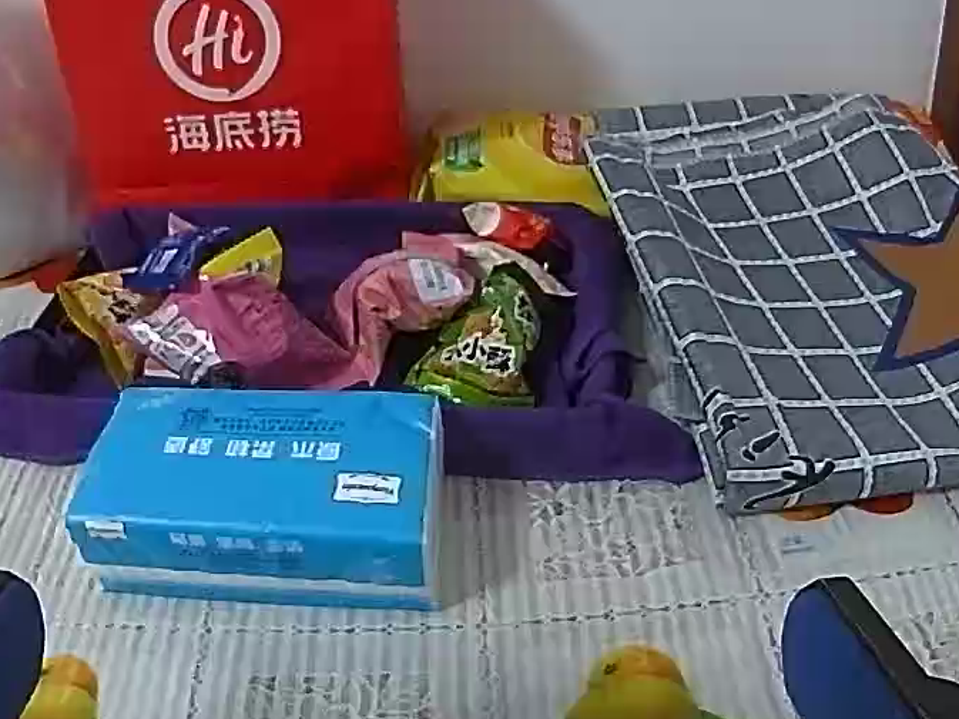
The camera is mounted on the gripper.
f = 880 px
depth from camera for the blue box at 210,493
Report lengths in m. Answer: Along the camera's viewing axis, the blue box at 210,493 is 0.349 m out.
How far away from the viewer does the purple cloth-lined basket at 43,390 sit, in m? Answer: The camera is separated from the purple cloth-lined basket at 43,390 by 0.474 m.
Tell me how wide the blue box at 210,493 is. Report lengths in m. Answer: A gripper closing on the blue box at 210,493 needs an opening of about 0.091 m.
how far apart the purple cloth-lined basket at 43,390 and the blue box at 210,493
Report lengths in m. Answer: The straight-line distance between the purple cloth-lined basket at 43,390 and the blue box at 210,493 is 0.183 m.
